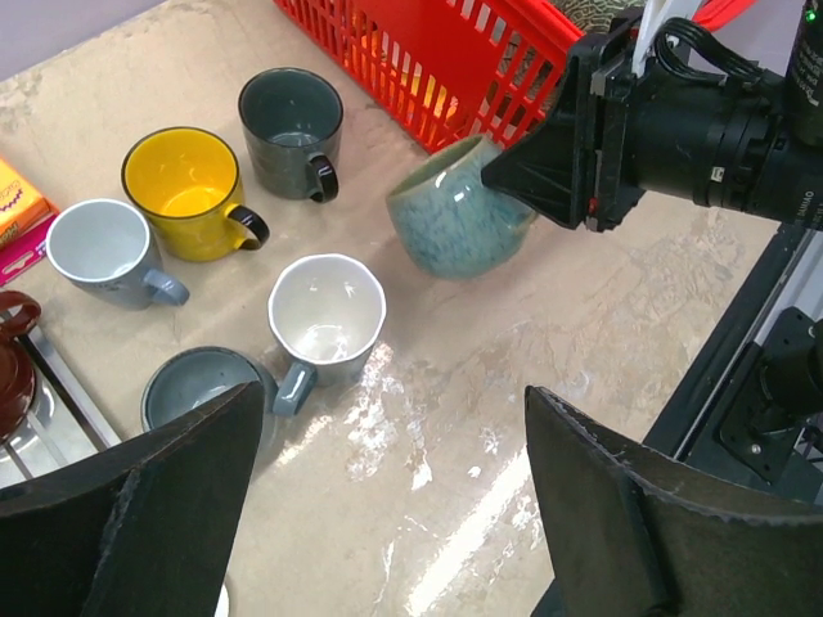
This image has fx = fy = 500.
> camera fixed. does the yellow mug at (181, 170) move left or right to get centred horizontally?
Right
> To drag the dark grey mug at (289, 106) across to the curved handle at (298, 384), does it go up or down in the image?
Down
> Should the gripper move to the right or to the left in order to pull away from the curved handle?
Right
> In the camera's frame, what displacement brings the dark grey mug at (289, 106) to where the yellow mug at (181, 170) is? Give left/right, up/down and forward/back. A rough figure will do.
Left 0.09 meters; down 0.07 meters; back 0.03 meters
